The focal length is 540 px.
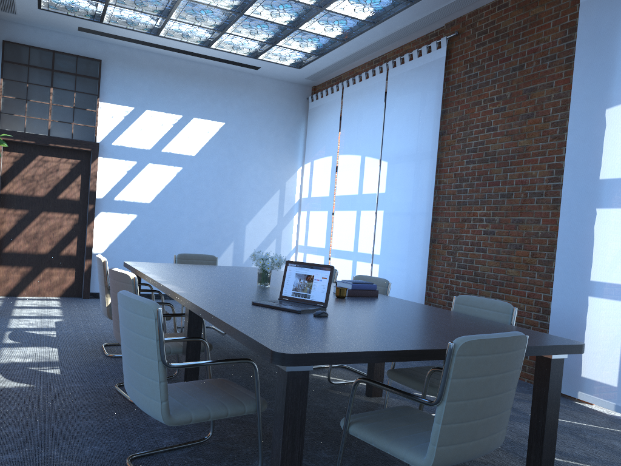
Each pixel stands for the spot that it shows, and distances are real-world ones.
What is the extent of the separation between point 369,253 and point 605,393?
152 inches

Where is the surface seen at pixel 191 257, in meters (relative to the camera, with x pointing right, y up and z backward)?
(-1.48, -0.04, -6.68)

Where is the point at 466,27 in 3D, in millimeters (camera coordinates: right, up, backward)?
(1825, 2660, -6305)

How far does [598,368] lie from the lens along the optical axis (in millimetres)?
4519

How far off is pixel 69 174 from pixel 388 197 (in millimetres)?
4900

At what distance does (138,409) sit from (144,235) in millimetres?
5545

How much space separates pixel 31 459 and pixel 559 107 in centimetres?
508

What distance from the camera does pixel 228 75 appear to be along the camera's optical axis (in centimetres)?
924

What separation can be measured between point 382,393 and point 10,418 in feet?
8.94

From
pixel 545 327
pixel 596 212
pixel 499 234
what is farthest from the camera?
pixel 499 234

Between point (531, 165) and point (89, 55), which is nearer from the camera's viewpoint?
point (531, 165)

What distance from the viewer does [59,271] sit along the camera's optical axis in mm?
8329

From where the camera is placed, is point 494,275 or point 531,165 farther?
point 494,275

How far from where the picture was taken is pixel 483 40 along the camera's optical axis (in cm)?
604

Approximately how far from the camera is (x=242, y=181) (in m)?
9.49

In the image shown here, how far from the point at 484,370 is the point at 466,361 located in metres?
0.13

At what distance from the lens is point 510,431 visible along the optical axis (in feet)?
12.5

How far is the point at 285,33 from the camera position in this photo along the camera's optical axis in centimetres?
743

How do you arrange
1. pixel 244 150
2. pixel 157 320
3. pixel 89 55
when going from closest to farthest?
pixel 157 320
pixel 89 55
pixel 244 150

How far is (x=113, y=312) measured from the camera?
3.96 m

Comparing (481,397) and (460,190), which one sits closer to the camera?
(481,397)

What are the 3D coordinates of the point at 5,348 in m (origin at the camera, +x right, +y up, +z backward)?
(-2.83, -0.87, -4.99)

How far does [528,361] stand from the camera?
17.2ft
